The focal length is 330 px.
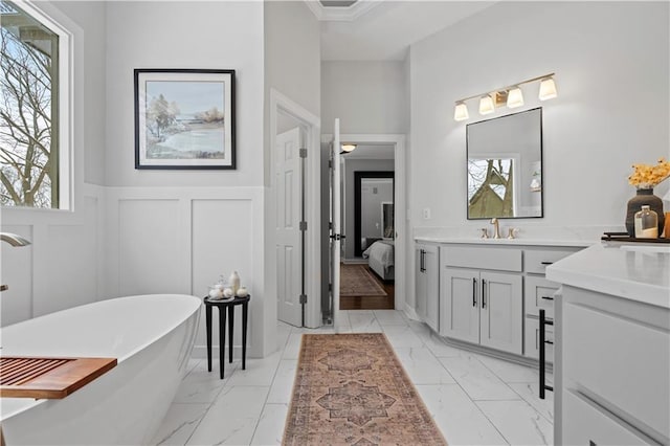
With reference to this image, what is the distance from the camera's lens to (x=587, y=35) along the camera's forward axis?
8.48 feet

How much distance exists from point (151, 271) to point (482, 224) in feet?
9.71

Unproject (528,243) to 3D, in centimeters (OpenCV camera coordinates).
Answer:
(139, 15, 238)

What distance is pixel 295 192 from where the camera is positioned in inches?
135

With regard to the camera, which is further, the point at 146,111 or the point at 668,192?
the point at 146,111

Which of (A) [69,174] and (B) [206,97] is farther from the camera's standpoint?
(B) [206,97]

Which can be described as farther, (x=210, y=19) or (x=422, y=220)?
(x=422, y=220)

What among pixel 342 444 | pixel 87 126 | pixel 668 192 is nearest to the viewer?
pixel 342 444

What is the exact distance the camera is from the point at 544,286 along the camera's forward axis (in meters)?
2.32

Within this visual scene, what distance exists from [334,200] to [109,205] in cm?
189

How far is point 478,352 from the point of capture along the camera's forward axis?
268 cm

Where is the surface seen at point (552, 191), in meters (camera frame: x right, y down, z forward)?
(1.81, -0.27, 2.76)

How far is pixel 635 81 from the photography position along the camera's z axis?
7.79 ft

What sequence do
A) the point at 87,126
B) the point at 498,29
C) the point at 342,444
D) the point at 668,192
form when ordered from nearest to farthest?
the point at 342,444 → the point at 668,192 → the point at 87,126 → the point at 498,29

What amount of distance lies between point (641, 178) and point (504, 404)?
5.44ft

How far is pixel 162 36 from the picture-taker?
8.57ft

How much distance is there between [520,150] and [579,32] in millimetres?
958

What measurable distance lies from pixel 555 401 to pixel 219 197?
94.5 inches

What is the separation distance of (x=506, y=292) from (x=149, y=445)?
2.41 m

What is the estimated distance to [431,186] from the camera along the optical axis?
357 cm

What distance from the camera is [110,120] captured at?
2.58 meters

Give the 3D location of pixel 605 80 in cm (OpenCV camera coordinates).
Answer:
(204, -108, 250)

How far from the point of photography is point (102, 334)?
200 centimetres
